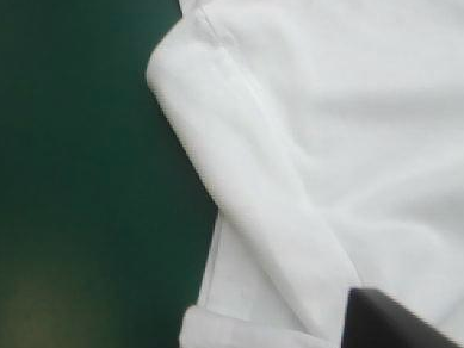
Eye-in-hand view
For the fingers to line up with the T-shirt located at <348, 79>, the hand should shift 96 millimeters right.
